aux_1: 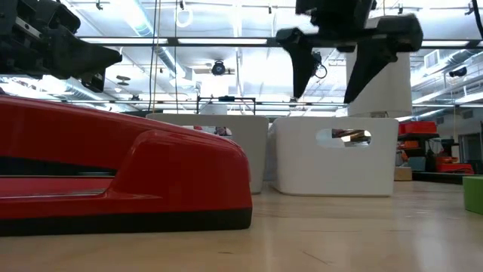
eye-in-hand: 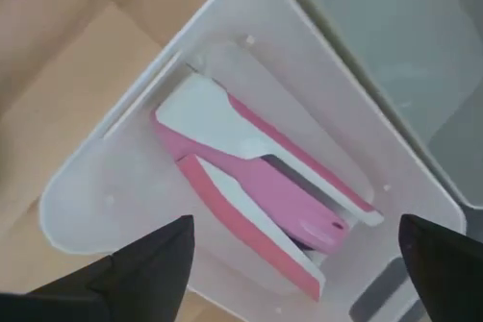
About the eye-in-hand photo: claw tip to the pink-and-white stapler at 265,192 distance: 3.3 inches
